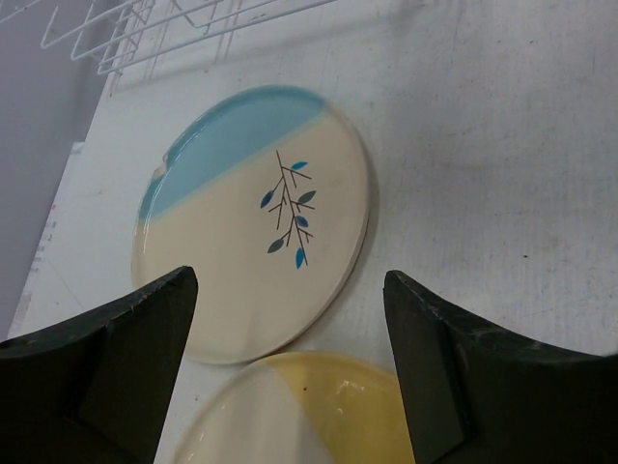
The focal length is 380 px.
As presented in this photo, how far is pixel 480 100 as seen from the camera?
22.2 cm

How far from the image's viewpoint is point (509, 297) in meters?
0.184

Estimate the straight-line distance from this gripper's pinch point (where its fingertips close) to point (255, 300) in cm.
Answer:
11.4

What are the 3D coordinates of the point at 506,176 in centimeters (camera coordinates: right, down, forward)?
(11.0, -3.2, 20.2)

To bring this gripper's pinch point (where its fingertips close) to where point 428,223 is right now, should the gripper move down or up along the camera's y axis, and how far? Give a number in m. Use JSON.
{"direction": "up", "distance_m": 0.023}

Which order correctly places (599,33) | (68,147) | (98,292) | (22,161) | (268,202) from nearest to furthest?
(599,33) → (268,202) → (98,292) → (22,161) → (68,147)

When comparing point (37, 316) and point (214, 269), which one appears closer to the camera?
point (214, 269)

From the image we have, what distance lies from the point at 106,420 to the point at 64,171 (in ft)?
1.580

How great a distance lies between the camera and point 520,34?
0.726 feet

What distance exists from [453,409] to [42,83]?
1.801 feet

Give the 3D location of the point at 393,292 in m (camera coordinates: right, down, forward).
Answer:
(0.032, 0.020, 0.134)

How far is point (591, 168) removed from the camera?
0.602 ft

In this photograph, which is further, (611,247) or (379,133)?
(379,133)

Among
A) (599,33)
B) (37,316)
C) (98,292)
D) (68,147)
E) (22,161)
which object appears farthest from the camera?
(68,147)

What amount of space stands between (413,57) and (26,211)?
450 mm

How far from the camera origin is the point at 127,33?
1.420 ft

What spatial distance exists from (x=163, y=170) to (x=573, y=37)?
30.4 centimetres

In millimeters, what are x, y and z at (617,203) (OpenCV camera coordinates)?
(147, -15, 174)

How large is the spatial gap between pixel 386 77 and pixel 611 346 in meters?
0.199

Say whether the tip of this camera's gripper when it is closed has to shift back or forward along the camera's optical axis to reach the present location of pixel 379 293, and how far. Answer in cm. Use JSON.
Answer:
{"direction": "forward", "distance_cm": 6.8}

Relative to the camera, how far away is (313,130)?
0.273 metres

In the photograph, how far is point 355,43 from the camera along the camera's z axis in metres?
0.283

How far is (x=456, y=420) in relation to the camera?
79mm

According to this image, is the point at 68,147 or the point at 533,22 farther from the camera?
the point at 68,147

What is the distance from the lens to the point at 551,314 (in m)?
0.174

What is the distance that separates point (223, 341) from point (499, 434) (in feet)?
0.712

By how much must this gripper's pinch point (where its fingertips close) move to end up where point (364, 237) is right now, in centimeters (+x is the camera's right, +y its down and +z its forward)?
(4.3, -1.6, 8.1)
